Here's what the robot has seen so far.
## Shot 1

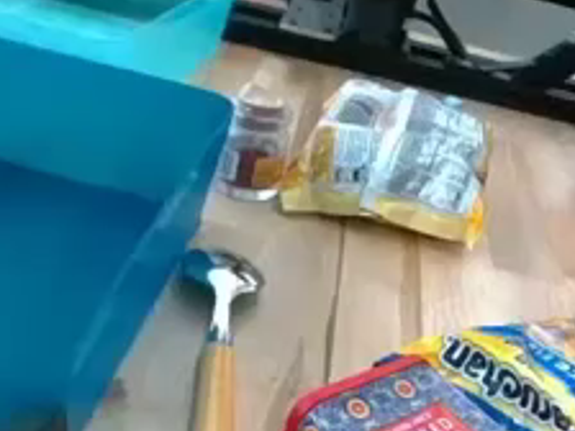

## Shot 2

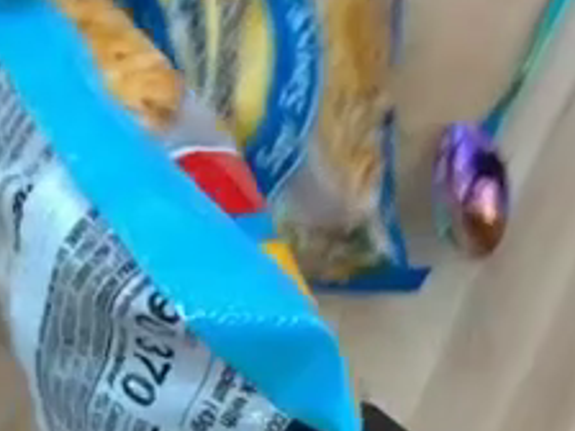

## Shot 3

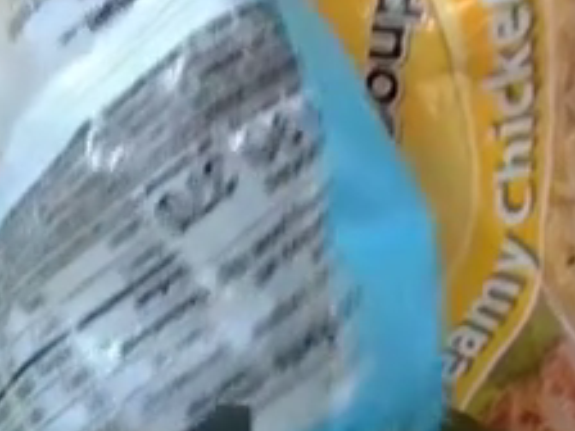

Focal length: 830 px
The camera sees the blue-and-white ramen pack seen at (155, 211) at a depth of eleven centimetres.
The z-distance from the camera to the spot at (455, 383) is sixteen centimetres.
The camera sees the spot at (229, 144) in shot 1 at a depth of forty-nine centimetres.
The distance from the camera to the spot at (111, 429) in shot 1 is thirty-one centimetres.
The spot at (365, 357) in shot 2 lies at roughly thirty-one centimetres from the camera.
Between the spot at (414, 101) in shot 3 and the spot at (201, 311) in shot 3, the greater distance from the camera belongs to the spot at (414, 101) in shot 3.
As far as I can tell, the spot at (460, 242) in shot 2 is thirty centimetres from the camera.
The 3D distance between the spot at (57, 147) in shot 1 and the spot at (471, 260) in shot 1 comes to twenty-four centimetres.
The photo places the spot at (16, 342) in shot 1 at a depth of thirty-four centimetres.
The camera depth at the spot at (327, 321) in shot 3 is ten centimetres.
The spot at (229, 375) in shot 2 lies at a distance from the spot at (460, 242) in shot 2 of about twenty-two centimetres.
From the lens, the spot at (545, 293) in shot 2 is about thirty-six centimetres away.
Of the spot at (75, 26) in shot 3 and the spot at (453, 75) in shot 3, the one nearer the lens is the spot at (75, 26) in shot 3.
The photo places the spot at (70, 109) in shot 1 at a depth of forty-five centimetres.
